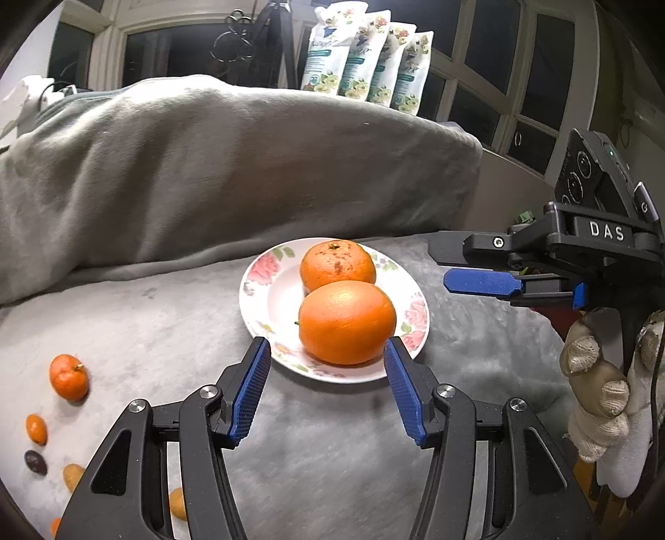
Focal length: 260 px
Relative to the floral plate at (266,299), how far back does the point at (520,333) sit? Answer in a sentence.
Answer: Relative to the camera, the point at (520,333) is deeper than the floral plate at (266,299) by 0.036m.
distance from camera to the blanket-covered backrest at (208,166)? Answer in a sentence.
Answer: The estimated depth of the blanket-covered backrest at (208,166) from the camera is 0.217m.
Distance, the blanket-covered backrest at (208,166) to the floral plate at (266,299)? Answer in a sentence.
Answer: Measured point to point, the blanket-covered backrest at (208,166) and the floral plate at (266,299) are 0.145m apart.
